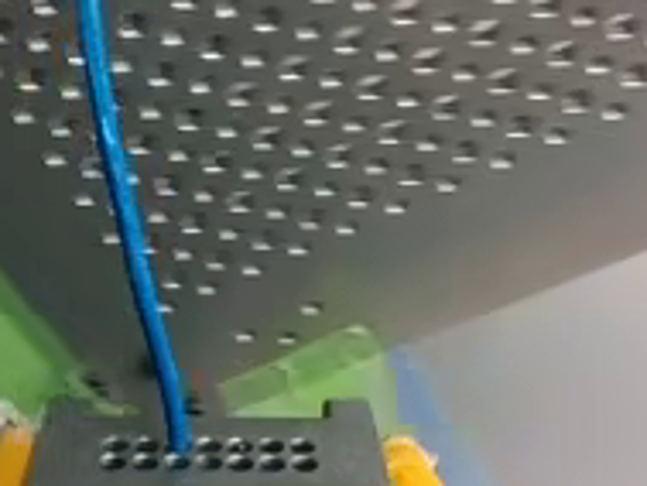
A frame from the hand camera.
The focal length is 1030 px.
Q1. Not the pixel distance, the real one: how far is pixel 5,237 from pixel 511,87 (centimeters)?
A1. 19 cm

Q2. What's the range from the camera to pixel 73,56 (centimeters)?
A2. 35 cm

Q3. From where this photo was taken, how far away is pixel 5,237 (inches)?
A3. 15 in

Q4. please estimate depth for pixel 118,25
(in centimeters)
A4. 34 cm

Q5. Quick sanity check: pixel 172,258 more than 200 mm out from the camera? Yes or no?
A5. yes

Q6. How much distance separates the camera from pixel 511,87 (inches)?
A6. 15 in

